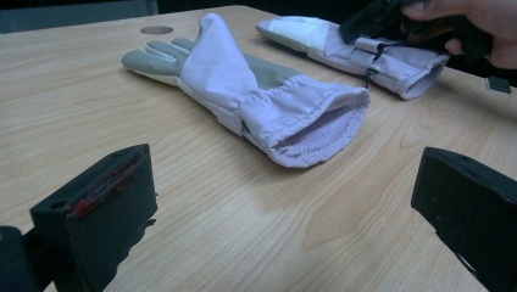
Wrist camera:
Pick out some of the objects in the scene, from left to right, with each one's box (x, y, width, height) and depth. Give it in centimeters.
1. white and gray glove: [122, 13, 247, 155]; 17.5 cm
2. white and gray glove: [256, 16, 193, 84]; 27.4 cm

